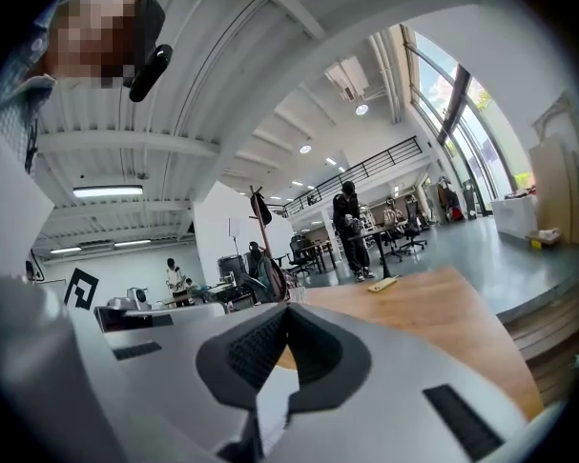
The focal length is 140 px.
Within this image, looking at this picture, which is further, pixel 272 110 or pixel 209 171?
pixel 209 171

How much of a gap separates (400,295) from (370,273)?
5.886 feet

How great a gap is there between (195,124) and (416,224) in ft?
13.013

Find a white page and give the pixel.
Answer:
(279, 394)

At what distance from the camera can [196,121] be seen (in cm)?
136.8

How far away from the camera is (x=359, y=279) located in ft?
6.786

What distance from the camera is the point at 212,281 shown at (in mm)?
2776

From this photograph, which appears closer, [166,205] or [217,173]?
[217,173]

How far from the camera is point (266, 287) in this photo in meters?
0.949

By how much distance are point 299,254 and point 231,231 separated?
1.931 meters

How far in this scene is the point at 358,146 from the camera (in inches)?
186.80

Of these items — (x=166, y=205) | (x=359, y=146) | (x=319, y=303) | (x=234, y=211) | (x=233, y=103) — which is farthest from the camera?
(x=359, y=146)

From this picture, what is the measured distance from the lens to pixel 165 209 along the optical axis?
2609 millimetres

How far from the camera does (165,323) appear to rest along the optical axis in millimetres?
96

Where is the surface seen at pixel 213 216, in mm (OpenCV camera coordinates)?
(-1859, -363, 3252)

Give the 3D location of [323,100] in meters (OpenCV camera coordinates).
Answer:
(1.051, -3.990, 3.425)

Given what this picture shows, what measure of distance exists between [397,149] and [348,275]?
15.618 ft

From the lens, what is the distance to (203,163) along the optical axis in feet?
6.943
